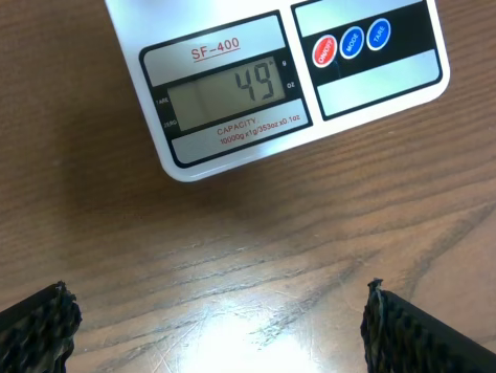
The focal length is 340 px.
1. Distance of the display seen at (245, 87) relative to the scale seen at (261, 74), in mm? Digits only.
9
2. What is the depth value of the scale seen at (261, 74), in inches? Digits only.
6.1
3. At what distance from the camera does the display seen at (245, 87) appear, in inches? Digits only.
6.1
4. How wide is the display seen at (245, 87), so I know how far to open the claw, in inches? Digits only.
0.7
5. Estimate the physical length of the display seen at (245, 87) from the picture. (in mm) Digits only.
51
